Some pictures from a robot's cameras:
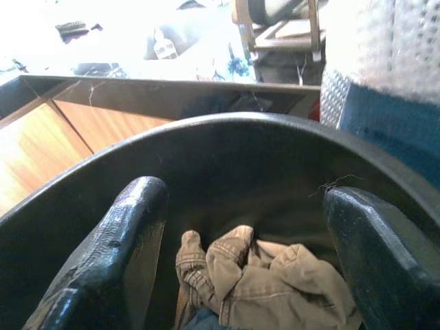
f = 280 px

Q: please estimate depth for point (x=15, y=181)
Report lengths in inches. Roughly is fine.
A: 40 in
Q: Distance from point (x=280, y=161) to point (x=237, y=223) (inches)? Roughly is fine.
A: 4 in
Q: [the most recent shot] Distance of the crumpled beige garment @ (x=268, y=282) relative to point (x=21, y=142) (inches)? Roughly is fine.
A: 43 in
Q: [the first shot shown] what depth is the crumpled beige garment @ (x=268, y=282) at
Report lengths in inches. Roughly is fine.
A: 10 in
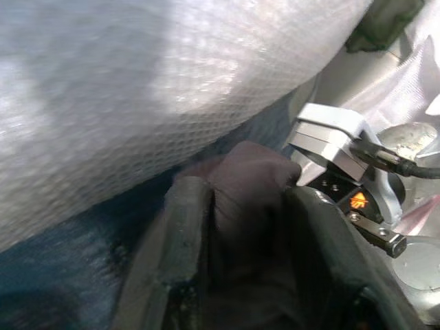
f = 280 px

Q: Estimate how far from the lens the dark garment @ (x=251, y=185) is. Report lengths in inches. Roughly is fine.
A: 4 in
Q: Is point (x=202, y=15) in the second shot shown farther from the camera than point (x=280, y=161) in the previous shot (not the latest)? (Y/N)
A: N
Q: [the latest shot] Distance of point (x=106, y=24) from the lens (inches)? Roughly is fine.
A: 4 in
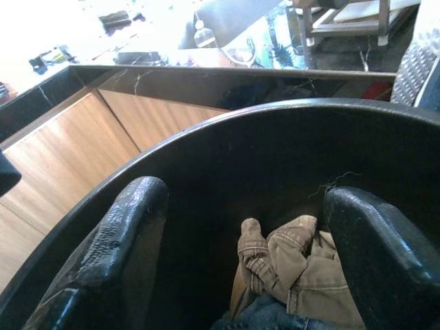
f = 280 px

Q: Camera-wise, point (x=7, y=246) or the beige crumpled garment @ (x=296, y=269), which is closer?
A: The beige crumpled garment @ (x=296, y=269)
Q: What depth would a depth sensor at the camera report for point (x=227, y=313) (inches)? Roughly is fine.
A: 12 in
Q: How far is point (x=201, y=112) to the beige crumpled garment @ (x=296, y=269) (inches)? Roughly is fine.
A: 21 in
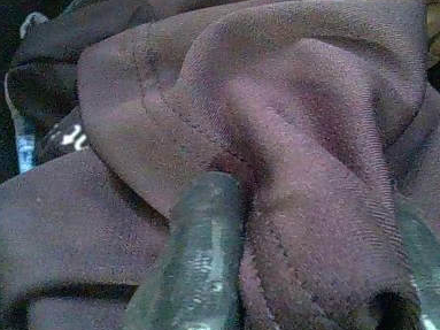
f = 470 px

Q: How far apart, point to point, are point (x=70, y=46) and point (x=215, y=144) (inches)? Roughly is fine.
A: 4 in
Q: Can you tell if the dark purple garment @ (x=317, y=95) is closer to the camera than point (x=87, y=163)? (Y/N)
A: Y
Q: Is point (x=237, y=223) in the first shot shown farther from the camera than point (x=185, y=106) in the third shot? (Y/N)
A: N
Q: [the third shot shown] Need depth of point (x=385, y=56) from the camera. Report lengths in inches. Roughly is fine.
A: 14 in
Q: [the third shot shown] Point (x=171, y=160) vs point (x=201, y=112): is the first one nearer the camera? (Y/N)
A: Y
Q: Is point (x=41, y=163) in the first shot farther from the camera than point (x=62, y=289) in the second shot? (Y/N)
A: Y
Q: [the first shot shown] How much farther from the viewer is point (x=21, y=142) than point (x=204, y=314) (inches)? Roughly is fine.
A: 29 in
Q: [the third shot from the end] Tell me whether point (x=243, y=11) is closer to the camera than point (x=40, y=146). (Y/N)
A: N
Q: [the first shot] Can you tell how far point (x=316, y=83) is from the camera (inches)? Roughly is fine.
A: 14 in
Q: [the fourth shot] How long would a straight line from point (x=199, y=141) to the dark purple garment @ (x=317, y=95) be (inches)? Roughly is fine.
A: 1 in
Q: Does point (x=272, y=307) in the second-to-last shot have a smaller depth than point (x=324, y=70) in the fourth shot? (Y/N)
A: N
